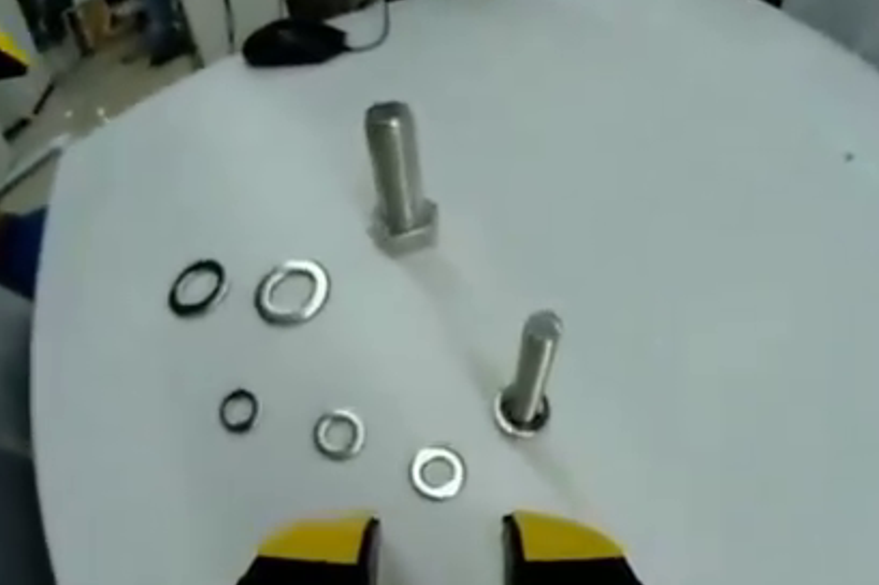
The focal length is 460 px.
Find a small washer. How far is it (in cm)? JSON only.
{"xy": [443, 491], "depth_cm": 14.6}
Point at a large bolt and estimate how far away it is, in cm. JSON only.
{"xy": [405, 216], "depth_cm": 19.9}
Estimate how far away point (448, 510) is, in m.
0.142
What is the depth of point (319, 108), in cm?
30.5
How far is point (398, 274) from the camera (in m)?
0.203
